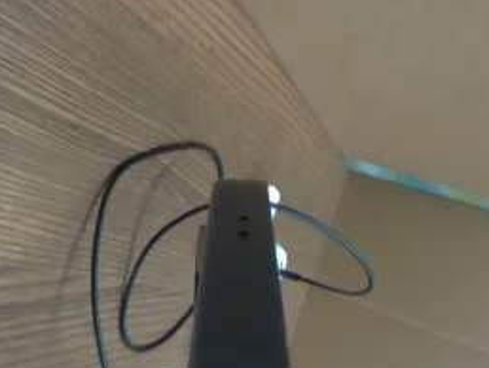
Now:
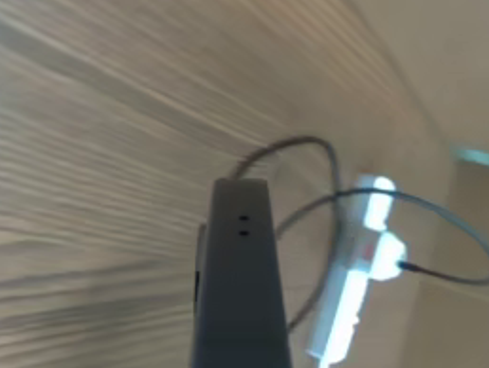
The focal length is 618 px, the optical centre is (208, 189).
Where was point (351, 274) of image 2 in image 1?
hidden
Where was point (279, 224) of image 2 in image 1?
[158, 229]
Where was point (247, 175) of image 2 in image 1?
[123, 178]
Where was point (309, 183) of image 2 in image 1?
[195, 189]
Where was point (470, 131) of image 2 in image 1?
[359, 143]
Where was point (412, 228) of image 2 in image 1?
[300, 238]
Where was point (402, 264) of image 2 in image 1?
[284, 272]
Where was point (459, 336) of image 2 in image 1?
[341, 341]
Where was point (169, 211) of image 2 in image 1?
[32, 214]
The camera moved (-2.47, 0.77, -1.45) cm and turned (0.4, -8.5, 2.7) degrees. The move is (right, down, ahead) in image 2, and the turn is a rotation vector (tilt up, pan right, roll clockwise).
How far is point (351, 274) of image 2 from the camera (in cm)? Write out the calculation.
Match in image 1: hidden, so can't triangulate
Estimated depth ≈ 65.5 cm
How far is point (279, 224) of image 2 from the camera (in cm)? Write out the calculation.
Match in image 1: (158, 229)
Lens distortion: small
Corrected for the turn = (158, 229) rotated by (-0.4, 8.5, -2.7) degrees = (252, 233)
Parallax in x = 252 − 279 = -27 px
Pixels from centre = 252 − 208 = 44 px
Depth = (focal length × move right − pixels from centre × move ahead) / parallax = (618 × (-2.47) − 44 × (-1.45)) / (-27) = (-1526.46 − (-63.8)) / (-27) = -1462.66 / (-27) = 54.2 cm
